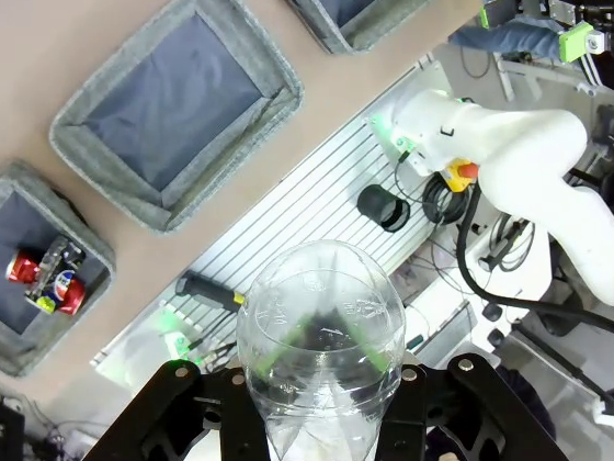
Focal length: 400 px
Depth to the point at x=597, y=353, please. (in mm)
2184mm

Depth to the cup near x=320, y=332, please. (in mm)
111mm

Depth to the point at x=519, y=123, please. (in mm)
600mm

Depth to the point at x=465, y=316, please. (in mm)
1112mm

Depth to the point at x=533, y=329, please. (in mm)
2168mm

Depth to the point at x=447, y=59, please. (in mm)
1721mm

